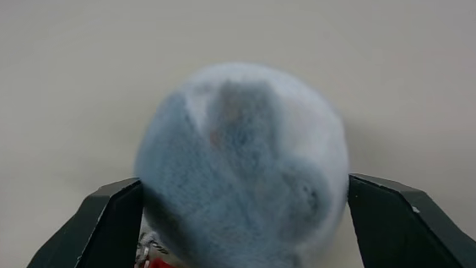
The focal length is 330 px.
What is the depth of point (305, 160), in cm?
7.9
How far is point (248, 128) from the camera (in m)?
0.080
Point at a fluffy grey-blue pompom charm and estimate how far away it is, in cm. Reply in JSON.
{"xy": [242, 161], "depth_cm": 7.9}
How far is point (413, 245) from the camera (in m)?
0.069
